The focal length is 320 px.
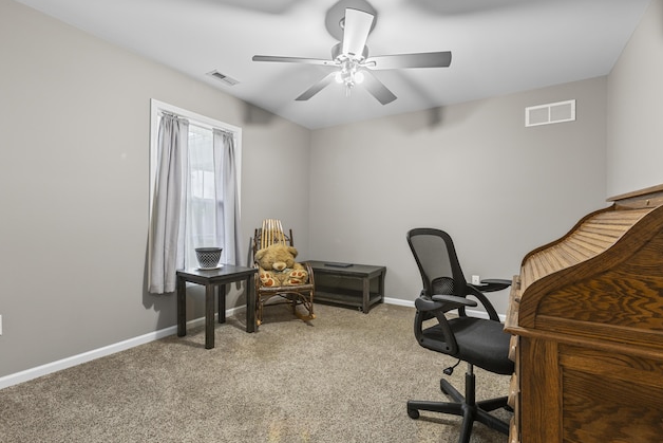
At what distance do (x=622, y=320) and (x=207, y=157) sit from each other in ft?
11.4

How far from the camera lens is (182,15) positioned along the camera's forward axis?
2.23 m

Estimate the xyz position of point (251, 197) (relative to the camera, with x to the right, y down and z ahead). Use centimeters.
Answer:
(-97, -30, 390)

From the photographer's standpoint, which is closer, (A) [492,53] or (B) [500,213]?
(A) [492,53]

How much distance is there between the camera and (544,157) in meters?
3.31

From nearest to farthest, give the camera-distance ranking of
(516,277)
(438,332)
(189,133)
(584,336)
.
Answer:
(584,336)
(438,332)
(516,277)
(189,133)

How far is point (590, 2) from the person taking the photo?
2.04 m

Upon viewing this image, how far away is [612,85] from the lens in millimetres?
2883

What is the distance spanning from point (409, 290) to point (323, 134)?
8.23ft

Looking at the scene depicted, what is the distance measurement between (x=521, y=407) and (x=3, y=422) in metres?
2.47

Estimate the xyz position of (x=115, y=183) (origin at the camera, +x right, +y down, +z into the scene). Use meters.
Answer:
(-1.76, -0.31, 2.61)

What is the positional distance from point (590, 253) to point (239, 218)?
3195 millimetres

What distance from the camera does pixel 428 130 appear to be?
394 centimetres

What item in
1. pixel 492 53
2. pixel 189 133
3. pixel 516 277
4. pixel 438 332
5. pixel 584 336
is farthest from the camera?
pixel 189 133

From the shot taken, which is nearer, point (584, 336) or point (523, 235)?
point (584, 336)

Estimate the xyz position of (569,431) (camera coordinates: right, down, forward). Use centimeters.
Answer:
(59, 52, 80)

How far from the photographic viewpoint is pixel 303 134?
4.73m

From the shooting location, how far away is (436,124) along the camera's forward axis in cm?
389

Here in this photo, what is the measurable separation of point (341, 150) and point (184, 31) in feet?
8.30

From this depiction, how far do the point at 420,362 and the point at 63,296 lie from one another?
269 cm

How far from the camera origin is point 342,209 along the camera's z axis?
456 cm

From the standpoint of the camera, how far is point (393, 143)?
13.7 ft

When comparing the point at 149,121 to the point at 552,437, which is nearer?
the point at 552,437
